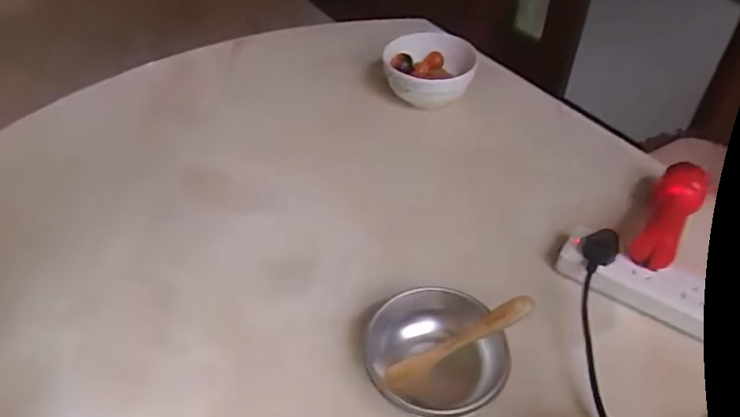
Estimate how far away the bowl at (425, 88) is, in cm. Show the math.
Edges: (383, 67), (477, 67)
Actual span parallel to the image plane ~ 13.1 cm
Span in pixels = 477 - 383 = 94 px
Focal length ~ 560 px
Distance from the camera = focal length * actual span / span in pixels = 560 * 13.1 / 94 = 78.0 cm
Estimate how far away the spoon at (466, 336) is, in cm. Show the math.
Edges: (384, 386), (533, 301)
Actual span parallel to the image plane ~ 14.7 cm
Span in pixels = sqrt((533 - 384)**2 + (386 - 301)**2) = 172 px
Distance from the camera = focal length * actual span / span in pixels = 560 * 14.7 / 172 = 47.9 cm
